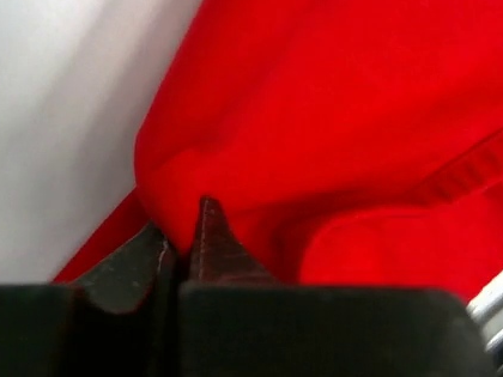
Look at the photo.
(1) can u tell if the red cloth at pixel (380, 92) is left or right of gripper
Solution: Right
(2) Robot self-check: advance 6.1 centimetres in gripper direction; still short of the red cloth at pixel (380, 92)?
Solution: No
